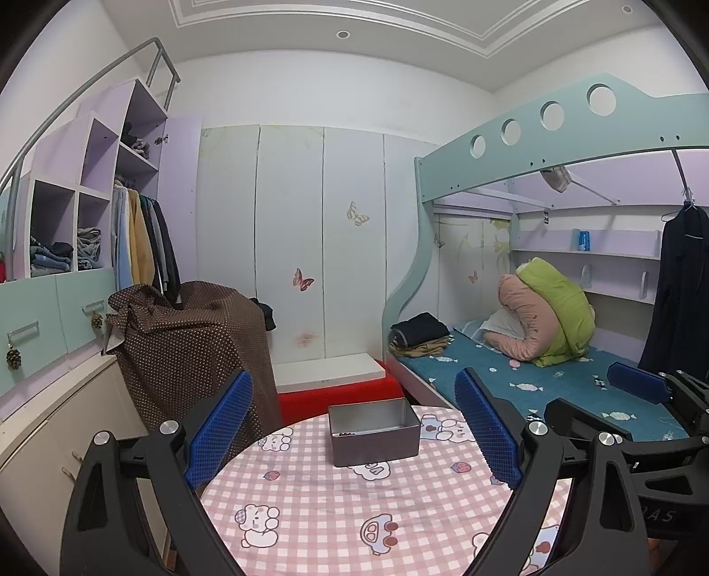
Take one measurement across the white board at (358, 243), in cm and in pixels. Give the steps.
Physical size ≈ 39.8 cm
Edge pixels: (322, 244), (385, 243)
Size in the image = √((385 − 322)² + (244 − 243)²) = 63 px
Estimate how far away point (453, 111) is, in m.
1.76
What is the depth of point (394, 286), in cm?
178.8
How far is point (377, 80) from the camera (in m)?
1.56
